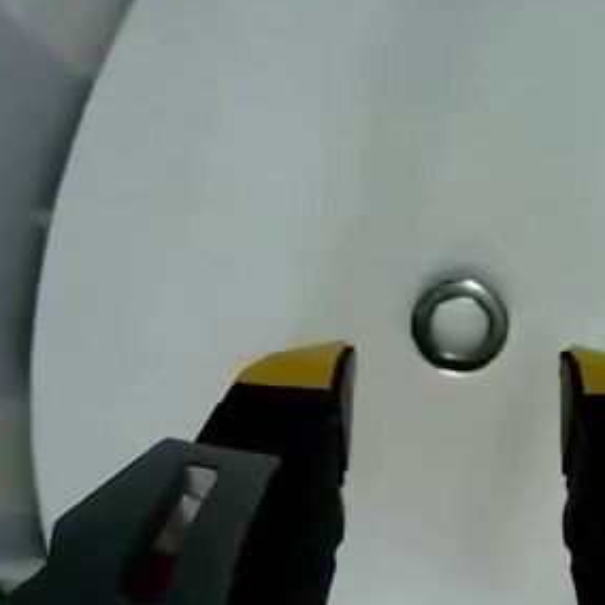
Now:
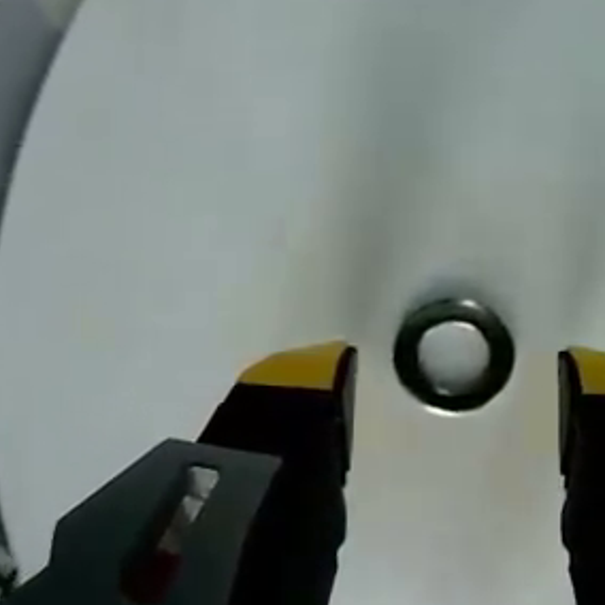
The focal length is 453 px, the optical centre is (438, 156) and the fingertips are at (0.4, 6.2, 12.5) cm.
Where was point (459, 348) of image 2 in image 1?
[463, 319]
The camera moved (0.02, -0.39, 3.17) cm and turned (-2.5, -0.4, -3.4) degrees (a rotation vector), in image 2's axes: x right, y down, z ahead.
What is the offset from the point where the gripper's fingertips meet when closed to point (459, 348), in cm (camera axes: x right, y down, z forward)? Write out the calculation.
Same point in image 1: (463, 319)
Lens distortion: noticeable, but triangulation still works here
Corrected for the turn = (463, 319) rotated by (2.5, 0.4, 3.4) degrees = (457, 298)
Disparity in y = 298 - 348 = -50 px
Pixels from centre = 298 - 156 = 142 px
Depth = (focal length · move down - pixels from centre · move ahead) / disparity = (453 · (-0.39) - 142 · 3.17) / (-50) = (-176.67 - 450.14) / (-50) = -626.81 / (-50) = 12.5 cm
Right of the camera ≈ 0.6 cm
Down from the camera ≈ 5.7 cm
From the fingertips = (right, down, depth) - fingertips = (0.6, 5.7, 12.5) - (0.4, 6.2, 12.5) = (0.2, -0.5, 0.0) cm
Would the fingertips close on that exact spot? yes
